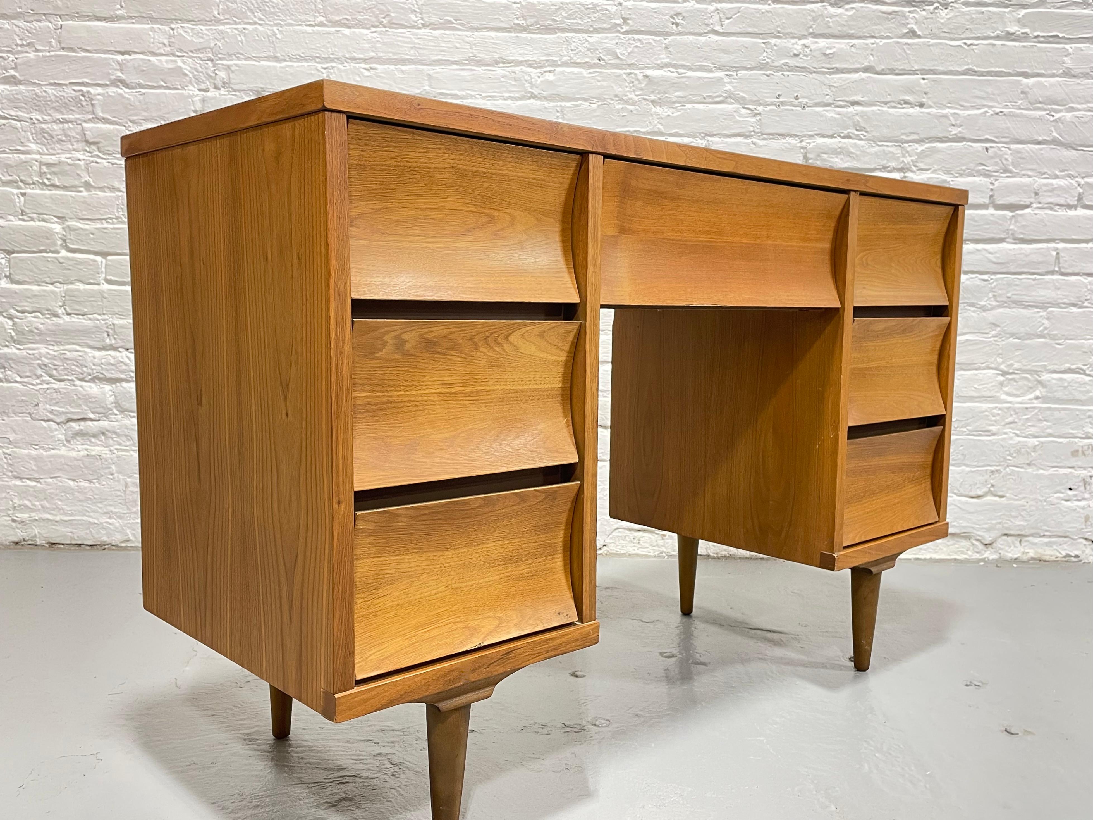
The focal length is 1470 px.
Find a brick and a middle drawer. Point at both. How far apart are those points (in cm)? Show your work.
Brick: at (112, 37), depth: about 269.2 cm
Middle drawer: at (458, 398), depth: about 150.8 cm
Gap in the image plane: about 97.5 cm
Depth gap = 269.2 - 150.8 = 118.4 cm
Straight-line distance = sqrt(gap in the image plane^2 + depth gap^2) = sqrt(97.5^2 + 118.4^2) = 153.4 cm
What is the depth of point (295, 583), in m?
1.47
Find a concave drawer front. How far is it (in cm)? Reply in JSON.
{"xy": [715, 241], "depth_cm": 175.6}
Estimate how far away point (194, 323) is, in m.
1.58
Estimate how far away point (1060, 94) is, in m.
2.79
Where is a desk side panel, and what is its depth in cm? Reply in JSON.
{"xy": [239, 398], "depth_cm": 151.7}
